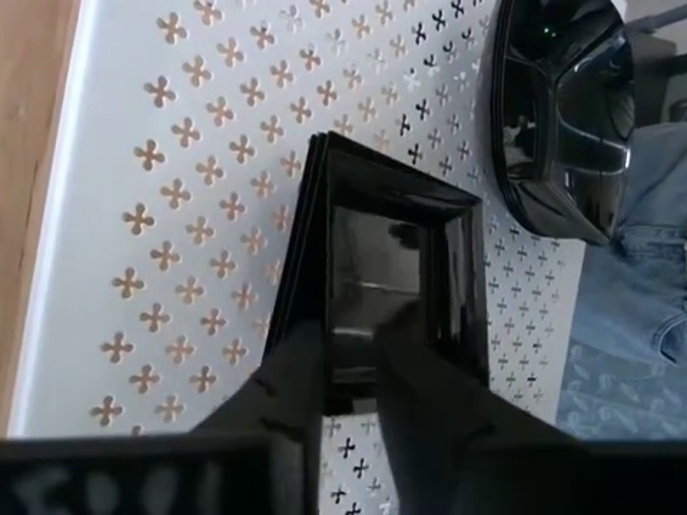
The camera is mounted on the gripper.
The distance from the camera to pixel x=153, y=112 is 11 cm.
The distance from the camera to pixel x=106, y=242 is 11 cm.
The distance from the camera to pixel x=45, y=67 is 22 cm.
